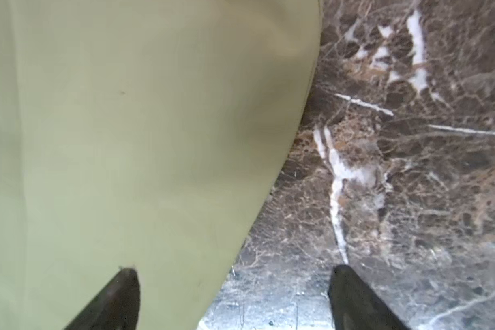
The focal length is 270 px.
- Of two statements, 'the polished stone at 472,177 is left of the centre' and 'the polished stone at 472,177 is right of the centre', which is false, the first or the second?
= the first
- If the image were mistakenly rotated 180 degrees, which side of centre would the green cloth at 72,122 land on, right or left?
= right
